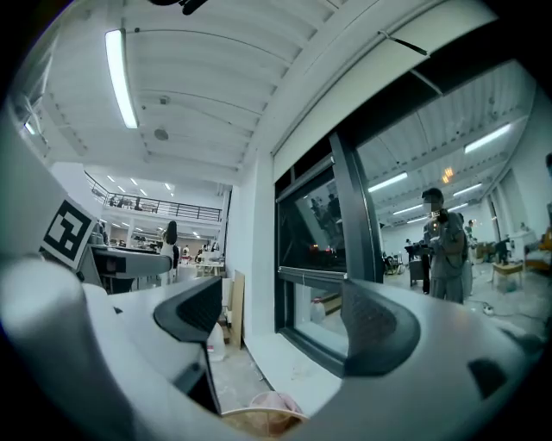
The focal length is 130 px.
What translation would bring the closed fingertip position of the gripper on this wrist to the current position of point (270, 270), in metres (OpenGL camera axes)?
(-0.101, -0.481, -1.161)

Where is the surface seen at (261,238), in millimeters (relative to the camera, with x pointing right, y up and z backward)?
(-198, -210, -1316)

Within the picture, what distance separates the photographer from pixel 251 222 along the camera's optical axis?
1.375 m

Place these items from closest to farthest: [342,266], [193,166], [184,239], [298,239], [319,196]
[342,266], [319,196], [298,239], [193,166], [184,239]

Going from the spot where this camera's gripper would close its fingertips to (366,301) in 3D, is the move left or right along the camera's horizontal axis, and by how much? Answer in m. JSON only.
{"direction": "right", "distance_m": 0.054}

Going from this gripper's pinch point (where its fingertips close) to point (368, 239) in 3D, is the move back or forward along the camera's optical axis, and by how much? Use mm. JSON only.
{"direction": "forward", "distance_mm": 497}

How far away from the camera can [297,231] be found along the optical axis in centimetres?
114.5

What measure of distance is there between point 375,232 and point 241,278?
1.551 metres

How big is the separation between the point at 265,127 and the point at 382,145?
1913mm

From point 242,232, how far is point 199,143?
61.63 inches

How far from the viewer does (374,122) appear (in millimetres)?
720

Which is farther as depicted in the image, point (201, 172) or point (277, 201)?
point (201, 172)

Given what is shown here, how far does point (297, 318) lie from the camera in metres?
1.227

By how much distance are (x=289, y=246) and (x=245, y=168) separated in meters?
1.681

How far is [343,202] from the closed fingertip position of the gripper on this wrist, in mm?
705

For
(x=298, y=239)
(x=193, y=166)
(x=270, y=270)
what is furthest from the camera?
(x=193, y=166)

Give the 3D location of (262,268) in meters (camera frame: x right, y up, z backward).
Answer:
(-0.183, -0.506, -1.241)

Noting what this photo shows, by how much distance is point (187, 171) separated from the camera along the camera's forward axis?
202.9 centimetres

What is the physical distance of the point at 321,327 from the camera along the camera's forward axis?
1139mm

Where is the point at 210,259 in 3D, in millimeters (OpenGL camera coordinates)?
(-1289, -772, -2157)

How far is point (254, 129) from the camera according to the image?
1.579 m

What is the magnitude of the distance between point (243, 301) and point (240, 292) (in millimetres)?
153

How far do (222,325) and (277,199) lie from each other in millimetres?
2083

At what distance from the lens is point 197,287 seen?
62mm

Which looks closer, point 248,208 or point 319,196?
point 319,196

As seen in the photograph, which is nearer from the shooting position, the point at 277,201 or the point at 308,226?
the point at 308,226

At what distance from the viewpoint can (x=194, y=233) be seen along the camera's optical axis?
6.404 m
